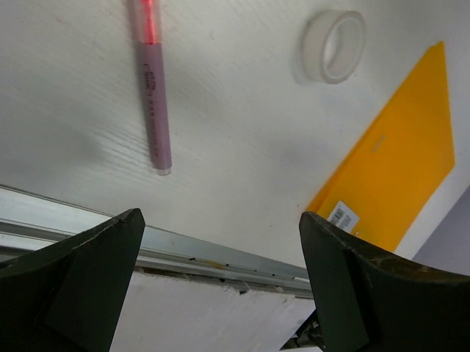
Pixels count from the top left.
If the folder is ranked as more distant from the camera than the tape roll, is that ranking correct or wrong?
[A] correct
[B] wrong
Answer: [A] correct
Is it false that the folder sits right of the photo's centre?
[A] yes
[B] no
Answer: [B] no
A card covers exactly one half of the image, left or right. Which half must it be if the folder is showing?
[A] right
[B] left
Answer: [B] left
Starting at the camera, which would the arm touch after the shorter straight move, the folder or the tape roll?
[A] the tape roll
[B] the folder
Answer: [A] the tape roll
Turning the camera which way, left or right, would fail to move the tape roll toward the centre of the frame?
[A] left
[B] right
Answer: [A] left
